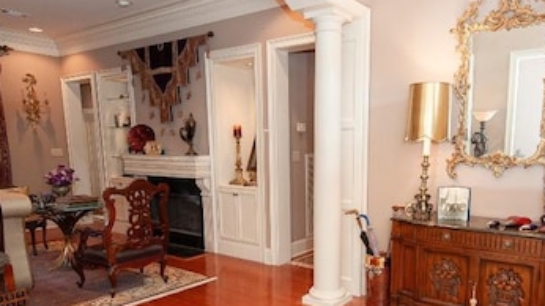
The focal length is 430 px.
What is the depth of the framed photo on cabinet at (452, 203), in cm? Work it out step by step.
Opposite edges: (454, 186), (454, 225)
Actual span: about 27.6 cm
Span in the image = 225 - 186 = 39 px
Depth = focal length * actual span / span in the image = 430 * 27.6 / 39 = 304.3 cm
